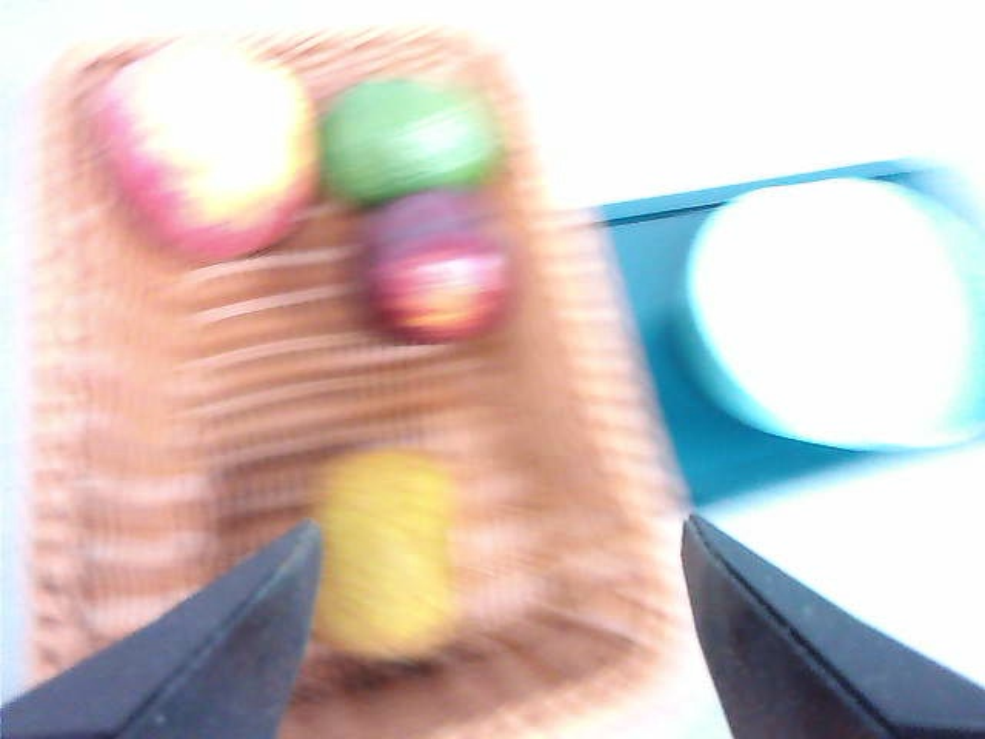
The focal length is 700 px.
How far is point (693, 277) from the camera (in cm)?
34.9
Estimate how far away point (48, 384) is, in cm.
22.5
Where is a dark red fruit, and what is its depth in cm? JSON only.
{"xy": [439, 267], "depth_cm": 25.7}
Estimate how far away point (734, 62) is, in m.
0.41
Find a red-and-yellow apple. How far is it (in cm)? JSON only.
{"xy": [208, 147], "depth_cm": 24.9}
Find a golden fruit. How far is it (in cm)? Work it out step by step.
Position in the image: (387, 551)
Edge pixels: (385, 450), (385, 658)
Span in the image = 658 − 450 = 208 px
Real span ≈ 6.8 cm
Depth = focal length × real span / span in the image = 700 × 6.8 / 208 = 22.9 cm
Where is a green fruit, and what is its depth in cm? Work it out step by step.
Position in the image: (408, 142)
Edge pixels: (322, 153), (488, 118)
Span in the image = √((488 − 322)² + (153 − 118)²) = 170 px
Real span ≈ 7.0 cm
Depth = focal length × real span / span in the image = 700 × 7.0 / 170 = 28.8 cm
